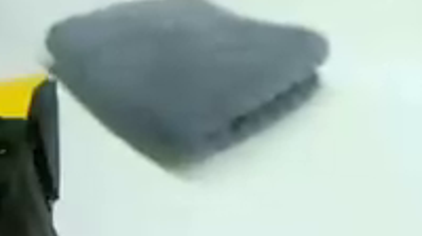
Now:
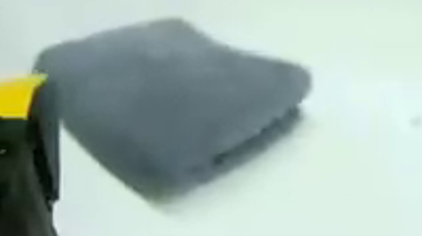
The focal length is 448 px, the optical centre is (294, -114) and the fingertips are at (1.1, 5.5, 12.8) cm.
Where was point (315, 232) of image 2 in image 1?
[333, 203]
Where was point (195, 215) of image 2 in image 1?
[212, 184]
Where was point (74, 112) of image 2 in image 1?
[87, 86]
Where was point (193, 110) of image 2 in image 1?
[208, 79]
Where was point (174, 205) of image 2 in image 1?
[191, 172]
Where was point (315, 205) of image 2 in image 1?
[333, 175]
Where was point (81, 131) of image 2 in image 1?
[94, 103]
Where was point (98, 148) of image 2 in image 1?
[111, 119]
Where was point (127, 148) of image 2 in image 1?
[142, 118]
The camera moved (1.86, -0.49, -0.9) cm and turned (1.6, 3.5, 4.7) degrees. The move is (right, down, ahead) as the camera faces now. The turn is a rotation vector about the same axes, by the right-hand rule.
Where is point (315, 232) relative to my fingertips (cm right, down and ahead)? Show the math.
Match in image 1: (333, 203)
Lens distortion: too large to triangulate
Depth by eye: about 19.5 cm
Right of the camera: about 1.2 cm
Down from the camera: about 19.4 cm
From the fingertips = (right, down, depth) - fingertips = (1.2, 19.4, 19.5) - (1.1, 5.5, 12.8) = (0.1, 13.9, 6.7) cm
Between the fingers? no
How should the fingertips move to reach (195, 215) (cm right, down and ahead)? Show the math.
Match in image 1: (212, 184)
Lens distortion: too large to triangulate
Depth by eye: about 20.1 cm
Right of the camera: about -5.7 cm
Down from the camera: about 19.0 cm
From the fingertips = (right, down, depth) - fingertips = (-5.7, 19.0, 20.1) - (1.1, 5.5, 12.8) = (-6.8, 13.5, 7.3) cm
Between the fingers? no
